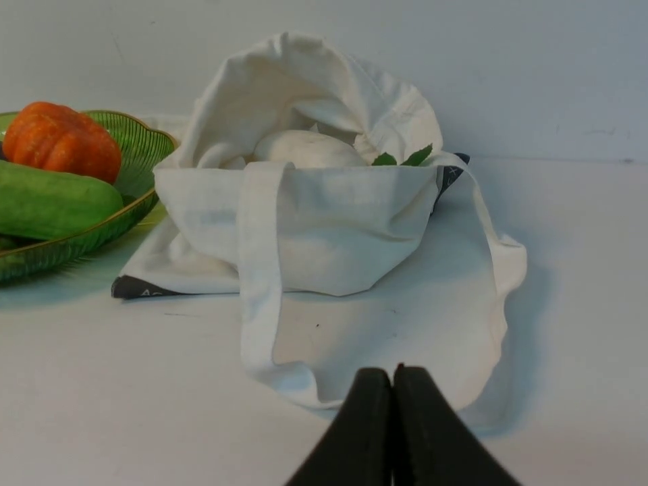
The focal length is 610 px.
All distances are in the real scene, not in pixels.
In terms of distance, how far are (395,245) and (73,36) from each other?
14.46 inches

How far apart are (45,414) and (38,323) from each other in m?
0.077

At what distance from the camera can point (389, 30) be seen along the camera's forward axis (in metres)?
0.510

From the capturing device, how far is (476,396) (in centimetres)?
30.4

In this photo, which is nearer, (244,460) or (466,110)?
(244,460)

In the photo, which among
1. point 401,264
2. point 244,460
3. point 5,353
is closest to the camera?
point 244,460

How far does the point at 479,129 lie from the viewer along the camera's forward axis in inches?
21.67

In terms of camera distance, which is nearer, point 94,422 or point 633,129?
point 94,422

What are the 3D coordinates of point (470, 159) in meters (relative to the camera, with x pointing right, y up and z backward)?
(0.136, 0.078, -0.562)

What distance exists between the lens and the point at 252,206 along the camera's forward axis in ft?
1.055

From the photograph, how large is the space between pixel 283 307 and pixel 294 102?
192 millimetres

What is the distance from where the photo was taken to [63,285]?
0.411 meters

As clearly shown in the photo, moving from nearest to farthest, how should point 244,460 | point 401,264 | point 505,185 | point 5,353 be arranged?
point 244,460 < point 5,353 < point 401,264 < point 505,185

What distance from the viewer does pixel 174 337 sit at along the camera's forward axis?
14.44 inches

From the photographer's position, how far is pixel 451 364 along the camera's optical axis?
338mm

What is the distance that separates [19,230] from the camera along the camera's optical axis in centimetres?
40.2

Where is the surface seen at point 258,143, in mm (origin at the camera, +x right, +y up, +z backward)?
(-52, 79, -492)

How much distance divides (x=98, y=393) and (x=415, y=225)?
20.7cm

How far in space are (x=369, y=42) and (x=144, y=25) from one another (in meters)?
0.196

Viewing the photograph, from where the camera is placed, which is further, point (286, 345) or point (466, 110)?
point (466, 110)

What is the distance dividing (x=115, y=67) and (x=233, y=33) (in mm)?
120

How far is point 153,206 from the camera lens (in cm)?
45.5

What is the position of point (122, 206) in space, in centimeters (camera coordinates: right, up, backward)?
(-13.9, 2.5, -43.4)
